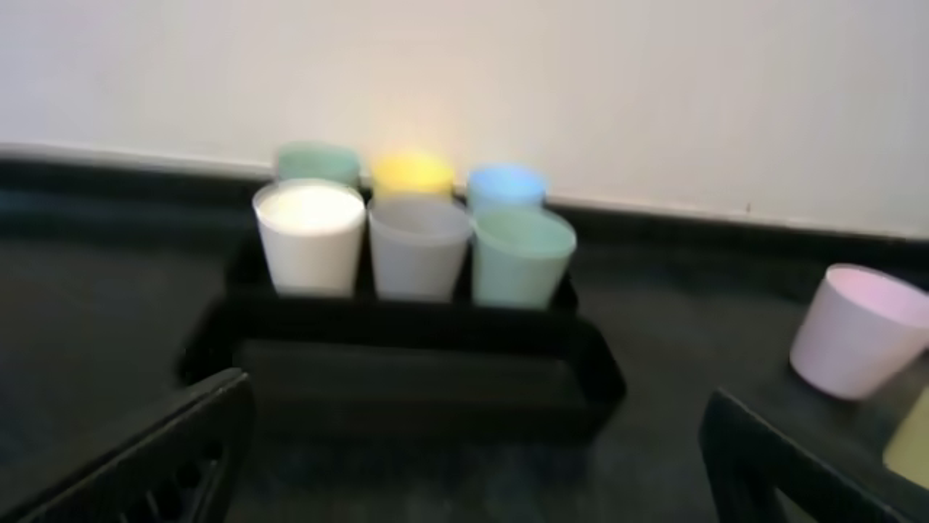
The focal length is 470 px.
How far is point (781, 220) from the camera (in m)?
0.536
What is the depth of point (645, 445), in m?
0.303
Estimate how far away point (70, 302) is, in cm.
34.4
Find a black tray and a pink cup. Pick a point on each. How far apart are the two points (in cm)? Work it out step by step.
Black tray: at (407, 369), depth ≈ 33.0 cm
Pink cup: at (864, 327), depth ≈ 33.0 cm
Offset in the image plane ≈ 32.5 cm
Depth offset = 33.0 - 33.0 = 0.0 cm
Distance = √(offset in the image plane² + depth offset²) = √(32.5² + 0.0²) = 32.5 cm
